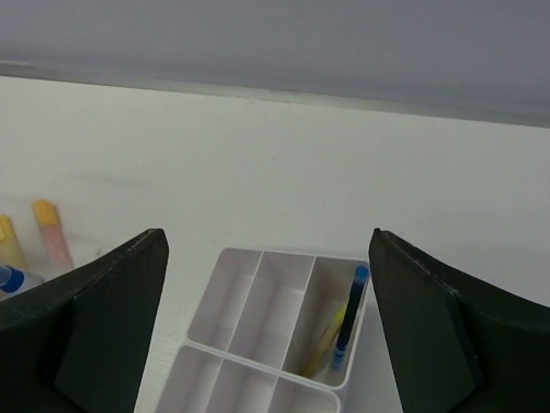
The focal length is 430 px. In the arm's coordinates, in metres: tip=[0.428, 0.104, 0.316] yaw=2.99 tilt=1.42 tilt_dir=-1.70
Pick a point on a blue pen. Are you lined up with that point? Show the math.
Blue pen: at (338, 365)
Spot straight below the gripper: (313, 367)
Gap right in the image ≈ 0.023 m
Gap up in the image ≈ 0.001 m
Image right, in the arm's axes = (cos(yaw), sin(yaw)) = (cos(2.99), sin(2.99)) = (-0.989, 0.151)
Image up, in the arm's axes = (-sin(yaw), cos(yaw)) = (-0.151, -0.989)
Move = gap right × image right + gap up × image up = 0.023 × (-0.989, 0.151) + 0.001 × (-0.151, -0.989) = (-0.023, 0.002) m
Target = tip + move = (0.428, 0.104) + (-0.023, 0.002) = (0.405, 0.106) m
Distance to move = √((-0.023)² + 0.002²) = 0.023 m
Lined up (within 0.02 m)? 0.023 ≥ 0.02, so no
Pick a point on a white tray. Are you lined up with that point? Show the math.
White tray: at (233, 388)
Spot straight below the gripper: (313, 367)
Gap right in the image ≈ -0.071 m
Gap up in the image ≈ -0.017 m
Image right, in the arm's axes = (cos(yaw), sin(yaw)) = (cos(2.99), sin(2.99)) = (-0.989, 0.151)
Image up, in the arm's axes = (-sin(yaw), cos(yaw)) = (-0.151, -0.989)
Move = gap right × image right + gap up × image up = -0.071 × (-0.989, 0.151) + (-0.017) × (-0.151, -0.989) = (0.073, 0.006) m
Target = tip + move = (0.428, 0.104) + (0.073, 0.006) = (0.501, 0.110) m
Distance to move = √(0.073² + 0.006²) = 0.073 m
Lined up (within 0.02 m)? 0.073 ≥ 0.02, so no
